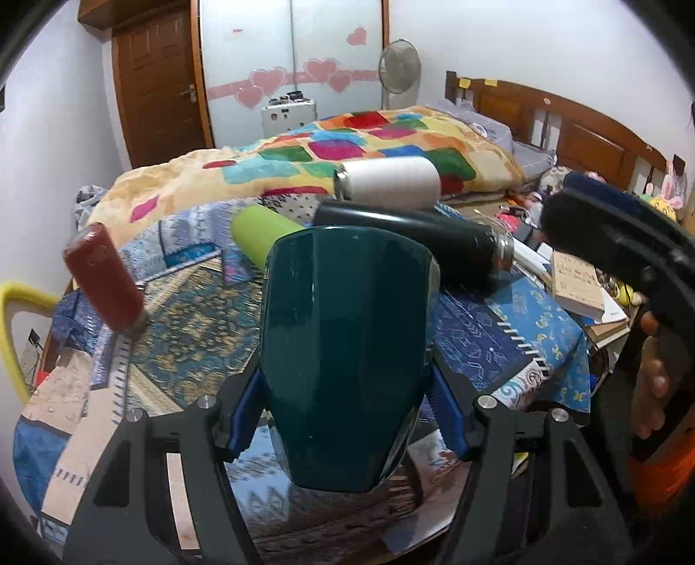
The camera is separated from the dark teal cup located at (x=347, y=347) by 75 mm.
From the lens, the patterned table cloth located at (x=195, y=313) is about 249 mm away.
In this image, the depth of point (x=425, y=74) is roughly 1450 mm.
